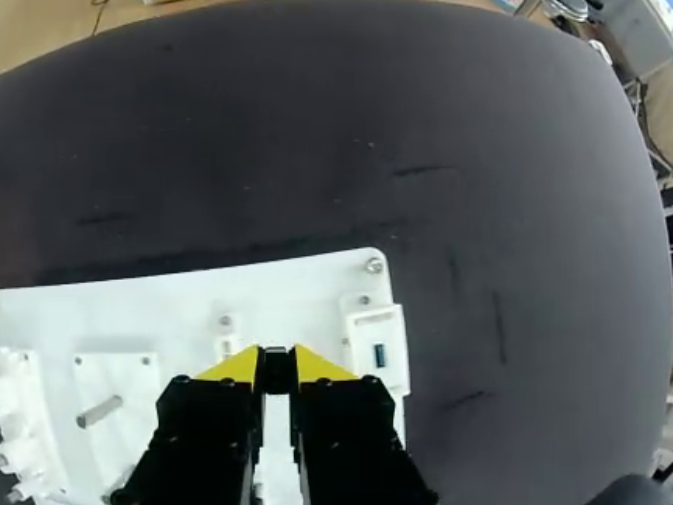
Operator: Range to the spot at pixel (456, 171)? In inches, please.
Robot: Around 8.6 inches.
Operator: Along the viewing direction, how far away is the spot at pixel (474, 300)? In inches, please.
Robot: It's about 8.2 inches away.
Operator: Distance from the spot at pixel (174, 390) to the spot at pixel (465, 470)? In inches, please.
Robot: Approximately 8.9 inches.
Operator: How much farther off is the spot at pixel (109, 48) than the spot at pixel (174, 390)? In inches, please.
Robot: That's about 4.6 inches.
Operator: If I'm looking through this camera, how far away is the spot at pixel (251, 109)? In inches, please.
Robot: Depth: 7.8 inches.
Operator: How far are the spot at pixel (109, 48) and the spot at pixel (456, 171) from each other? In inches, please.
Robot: About 11.6 inches, straight-line.
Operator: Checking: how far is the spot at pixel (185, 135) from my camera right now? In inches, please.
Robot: Estimated at 7.5 inches.
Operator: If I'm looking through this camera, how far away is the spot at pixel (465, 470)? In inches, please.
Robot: Somewhere near 7.6 inches.
